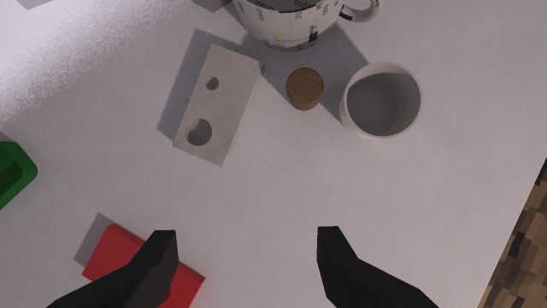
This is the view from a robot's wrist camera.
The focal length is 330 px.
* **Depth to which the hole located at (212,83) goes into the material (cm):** 0.7 centimeters
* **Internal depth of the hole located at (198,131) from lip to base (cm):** 1.4 centimeters
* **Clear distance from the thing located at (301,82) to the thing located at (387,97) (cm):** 1.7 centimeters
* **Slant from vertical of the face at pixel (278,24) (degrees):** 0 deg
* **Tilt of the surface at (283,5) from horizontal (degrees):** 0 deg
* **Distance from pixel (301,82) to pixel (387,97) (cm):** 8.6 centimeters
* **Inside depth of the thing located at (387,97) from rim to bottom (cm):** 5.1 centimeters
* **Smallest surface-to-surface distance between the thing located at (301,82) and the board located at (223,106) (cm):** 2.8 centimeters
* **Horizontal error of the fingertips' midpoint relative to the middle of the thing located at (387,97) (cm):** 11.2 centimeters
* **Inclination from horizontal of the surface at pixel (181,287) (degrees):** 0 deg
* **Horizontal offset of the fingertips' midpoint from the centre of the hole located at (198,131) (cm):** 9.0 centimeters
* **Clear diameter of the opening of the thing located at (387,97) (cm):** 5.5 centimeters
